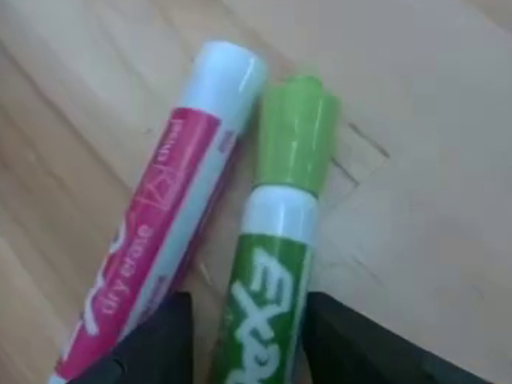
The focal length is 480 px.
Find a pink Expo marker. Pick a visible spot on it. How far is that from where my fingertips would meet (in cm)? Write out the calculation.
Where the fingertips would meet: at (248, 307), depth ≈ 10.9 cm
Pink Expo marker: at (149, 250), depth ≈ 10.2 cm
Ahead = object depth - fingertip depth = 10.2 - 10.9 = -0.7 cm
Right of the fingertips ≈ -2.2 cm
Down from the fingertips ≈ -1.3 cm
Total distance = sqrt(ahead^2 + right^2 + down^2) = sqrt((-0.7)^2 + (-2.2)^2 + (-1.3)^2) = 2.6 cm
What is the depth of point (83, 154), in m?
0.13
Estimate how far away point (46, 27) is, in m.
0.14
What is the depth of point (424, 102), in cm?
11.8
